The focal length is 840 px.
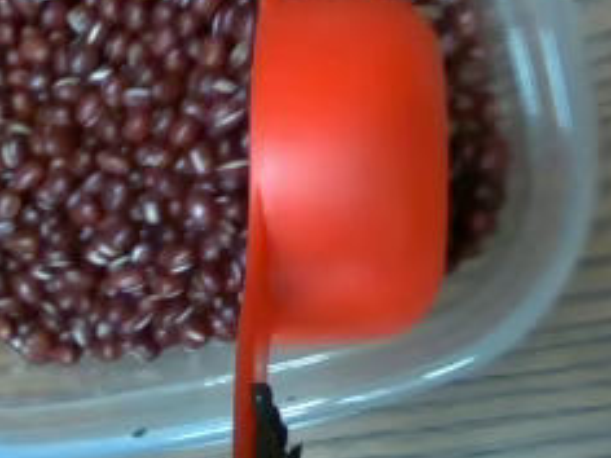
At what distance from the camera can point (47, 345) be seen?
0.191 m

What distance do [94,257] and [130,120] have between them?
0.102ft

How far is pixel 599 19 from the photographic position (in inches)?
7.94

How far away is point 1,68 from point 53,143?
22 mm

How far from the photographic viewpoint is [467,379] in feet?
0.739

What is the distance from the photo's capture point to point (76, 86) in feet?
0.596

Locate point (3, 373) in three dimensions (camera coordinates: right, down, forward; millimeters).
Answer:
(-90, 43, 247)

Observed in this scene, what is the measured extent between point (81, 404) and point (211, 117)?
111mm

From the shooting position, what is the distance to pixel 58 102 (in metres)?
0.182

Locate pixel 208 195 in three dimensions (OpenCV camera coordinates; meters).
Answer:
(-0.021, -0.007, 0.176)

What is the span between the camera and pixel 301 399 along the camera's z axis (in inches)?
8.92

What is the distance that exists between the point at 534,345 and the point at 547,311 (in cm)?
1.2

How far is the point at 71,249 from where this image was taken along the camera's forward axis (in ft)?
0.604

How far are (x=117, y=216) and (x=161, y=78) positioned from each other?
0.101 feet

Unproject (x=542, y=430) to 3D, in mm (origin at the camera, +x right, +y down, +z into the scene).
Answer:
(62, 53, 225)

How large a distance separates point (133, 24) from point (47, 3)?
2.0 centimetres

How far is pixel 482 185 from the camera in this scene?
173mm

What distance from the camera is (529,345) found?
221 millimetres
